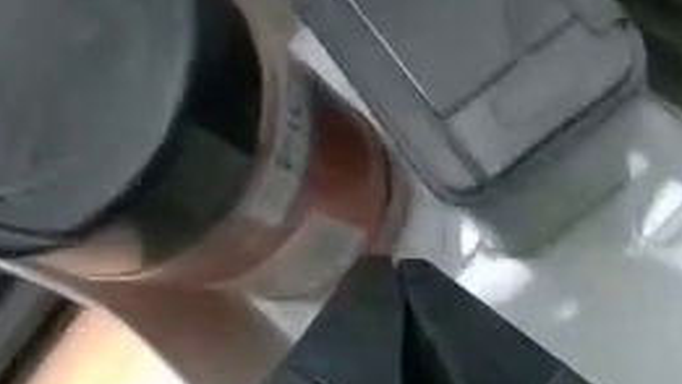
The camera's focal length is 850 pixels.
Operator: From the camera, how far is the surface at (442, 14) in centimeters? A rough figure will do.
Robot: 10
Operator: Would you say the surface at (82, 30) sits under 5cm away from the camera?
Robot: No
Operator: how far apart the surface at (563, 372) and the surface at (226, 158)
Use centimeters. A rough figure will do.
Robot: 5
